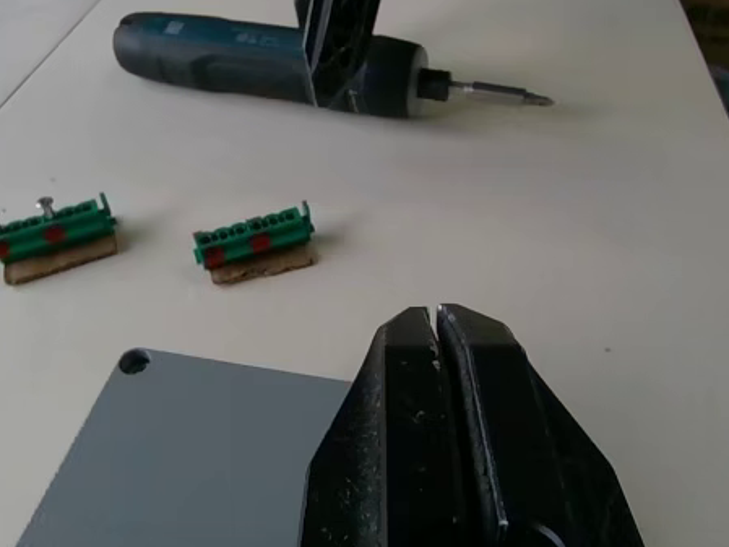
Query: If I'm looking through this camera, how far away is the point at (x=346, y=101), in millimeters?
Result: About 320 mm
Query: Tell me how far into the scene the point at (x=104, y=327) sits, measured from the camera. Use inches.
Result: About 9.7 in
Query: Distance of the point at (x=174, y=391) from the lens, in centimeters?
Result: About 15.8 cm
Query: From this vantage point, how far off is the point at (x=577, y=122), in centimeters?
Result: About 32.6 cm
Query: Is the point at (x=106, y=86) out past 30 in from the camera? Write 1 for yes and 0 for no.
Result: 0
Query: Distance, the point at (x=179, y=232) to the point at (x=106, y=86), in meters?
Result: About 0.140 m
